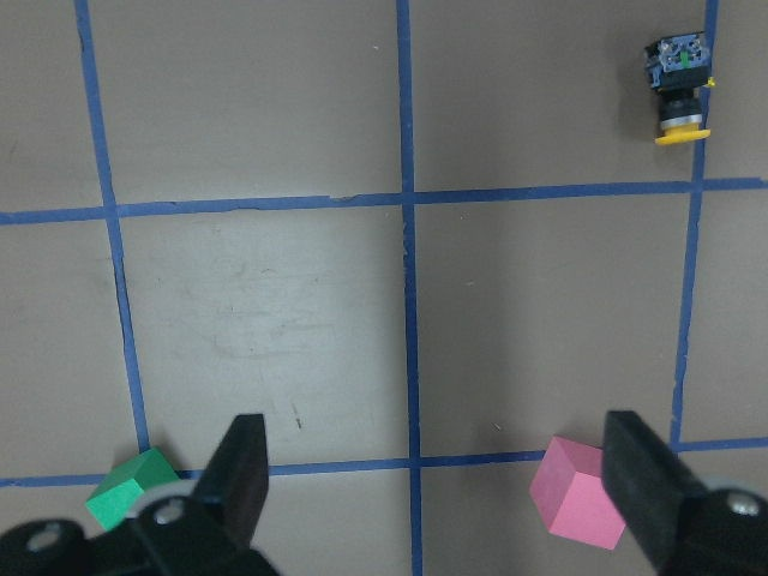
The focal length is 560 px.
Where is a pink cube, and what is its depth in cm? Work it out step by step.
Location: (577, 510)
Edge pixels: (568, 538), (594, 448)
Span in the image = √((594 − 568)² + (538 − 448)²) = 94 px
Physical span ≈ 8.0 cm
Distance from the camera = focal length × physical span / span in the image = 560 × 8.0 / 94 = 47.7 cm
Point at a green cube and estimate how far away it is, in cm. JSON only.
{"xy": [148, 471], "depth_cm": 47.2}
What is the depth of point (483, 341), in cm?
48.7
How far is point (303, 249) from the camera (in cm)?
46.4
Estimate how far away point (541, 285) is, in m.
0.478
